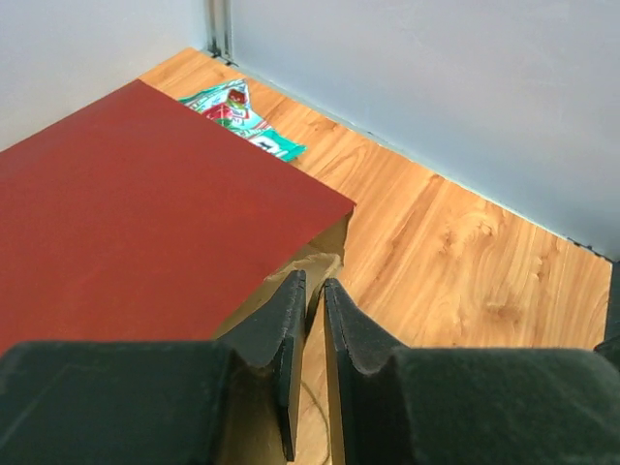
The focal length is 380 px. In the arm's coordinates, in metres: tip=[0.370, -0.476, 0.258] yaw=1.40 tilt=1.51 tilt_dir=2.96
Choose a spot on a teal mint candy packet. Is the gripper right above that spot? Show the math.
Teal mint candy packet: pixel (225, 102)
Where the gripper would land: (283, 412)
Error right in the picture ≈ -0.106 m
Error up in the picture ≈ 0.364 m
Picture right, in the arm's axes = (cos(yaw), sin(yaw)) = (cos(1.40), sin(1.40)) = (0.170, 0.985)
Picture up, in the arm's axes = (-sin(yaw), cos(yaw)) = (-0.985, 0.170)
Move = error right × picture right + error up × picture up = -0.106 × (0.170, 0.985) + 0.364 × (-0.985, 0.170) = (-0.377, -0.043) m
Goal = tip + move = (0.370, -0.476) + (-0.377, -0.043) = (-0.007, -0.519) m
Distance to move = √((-0.377)² + (-0.043)²) = 0.379 m
Lined up (within 0.02 m)? 0.379 ≥ 0.02, so no
